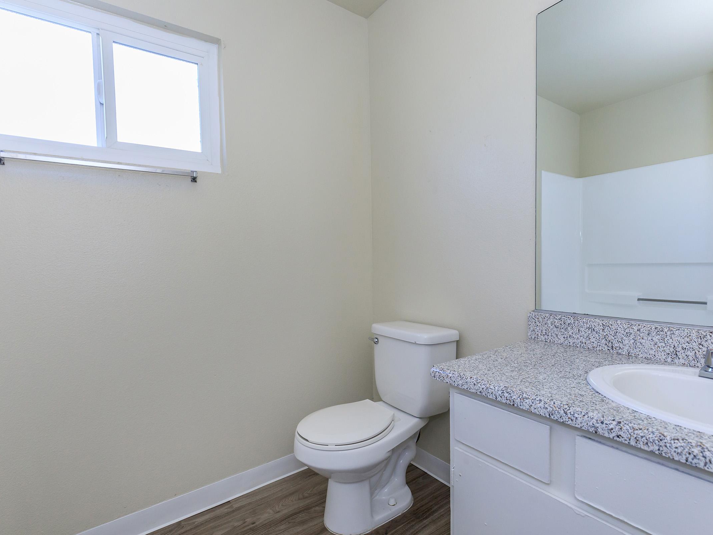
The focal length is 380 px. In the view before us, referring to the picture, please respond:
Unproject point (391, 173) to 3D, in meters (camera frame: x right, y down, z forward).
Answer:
(0.19, -0.51, 2.04)

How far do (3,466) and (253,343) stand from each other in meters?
0.93

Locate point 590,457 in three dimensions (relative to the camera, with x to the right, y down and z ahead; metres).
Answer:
(0.47, 0.38, 0.74)

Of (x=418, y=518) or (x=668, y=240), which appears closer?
(x=668, y=240)

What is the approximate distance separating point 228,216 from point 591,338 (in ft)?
4.96

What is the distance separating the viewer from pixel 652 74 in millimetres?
1103

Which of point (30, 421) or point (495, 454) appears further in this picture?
point (30, 421)

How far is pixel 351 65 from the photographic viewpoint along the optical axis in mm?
2122

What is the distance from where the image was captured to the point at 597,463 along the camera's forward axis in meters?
0.73

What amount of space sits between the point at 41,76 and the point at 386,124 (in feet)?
4.89

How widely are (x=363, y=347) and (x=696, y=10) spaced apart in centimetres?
189

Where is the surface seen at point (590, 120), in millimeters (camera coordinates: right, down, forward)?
(787, -494, 1249)

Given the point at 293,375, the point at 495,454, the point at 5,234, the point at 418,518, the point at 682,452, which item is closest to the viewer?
the point at 682,452

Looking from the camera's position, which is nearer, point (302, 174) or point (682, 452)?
point (682, 452)

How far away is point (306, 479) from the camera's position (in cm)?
185

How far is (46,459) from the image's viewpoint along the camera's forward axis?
1.37 m

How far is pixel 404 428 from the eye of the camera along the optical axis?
1543 mm

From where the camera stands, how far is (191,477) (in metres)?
1.65

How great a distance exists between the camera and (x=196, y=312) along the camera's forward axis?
5.43 feet

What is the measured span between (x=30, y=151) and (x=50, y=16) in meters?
0.51

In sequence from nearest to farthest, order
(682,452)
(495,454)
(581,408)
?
(682,452) < (581,408) < (495,454)

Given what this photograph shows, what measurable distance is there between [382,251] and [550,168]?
1000mm

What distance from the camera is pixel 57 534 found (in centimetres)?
139
